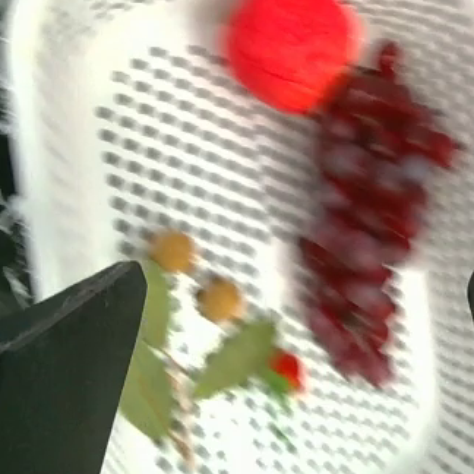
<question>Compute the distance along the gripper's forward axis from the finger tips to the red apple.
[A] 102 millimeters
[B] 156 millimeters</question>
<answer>[B]</answer>
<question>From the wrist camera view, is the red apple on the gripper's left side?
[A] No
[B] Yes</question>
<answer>[B]</answer>
